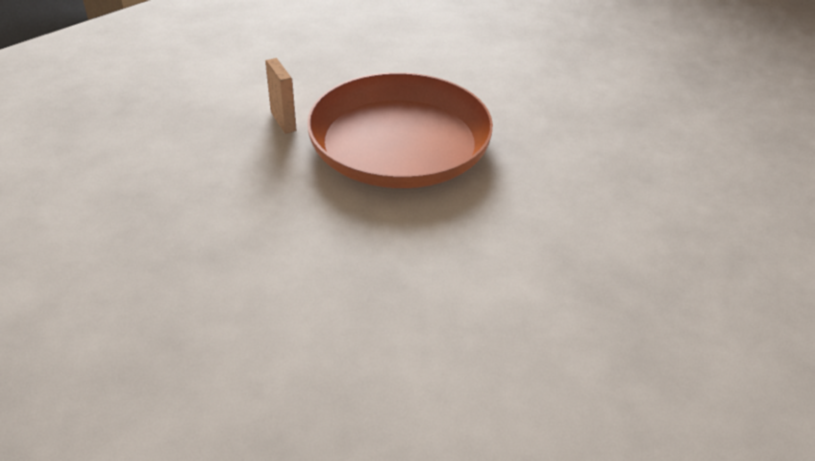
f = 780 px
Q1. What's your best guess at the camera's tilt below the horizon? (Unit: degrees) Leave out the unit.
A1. 42

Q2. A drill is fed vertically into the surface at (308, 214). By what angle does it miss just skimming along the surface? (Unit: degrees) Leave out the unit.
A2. 90

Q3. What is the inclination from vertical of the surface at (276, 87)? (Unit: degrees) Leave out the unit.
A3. 0

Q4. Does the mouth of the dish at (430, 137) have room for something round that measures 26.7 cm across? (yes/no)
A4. no

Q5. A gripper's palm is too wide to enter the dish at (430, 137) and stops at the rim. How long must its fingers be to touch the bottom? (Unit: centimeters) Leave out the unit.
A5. 2.0

